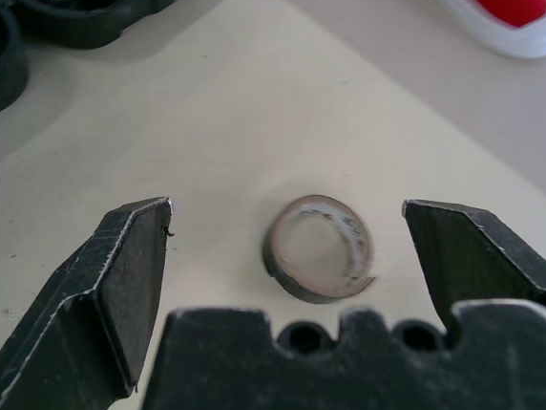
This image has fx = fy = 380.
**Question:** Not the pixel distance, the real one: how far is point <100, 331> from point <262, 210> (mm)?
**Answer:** 136 millimeters

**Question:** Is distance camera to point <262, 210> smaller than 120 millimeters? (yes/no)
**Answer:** No

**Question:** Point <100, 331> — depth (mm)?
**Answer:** 61 millimeters

